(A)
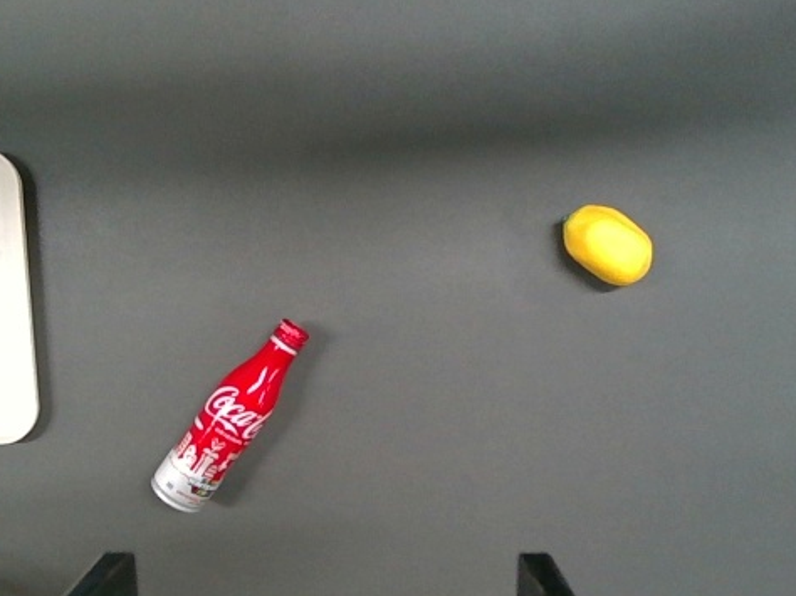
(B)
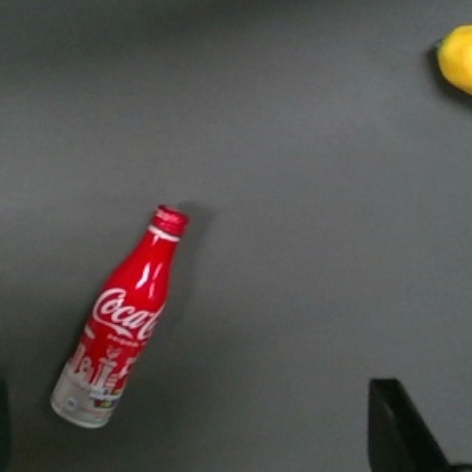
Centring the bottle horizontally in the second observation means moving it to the right.
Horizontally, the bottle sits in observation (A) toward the left.
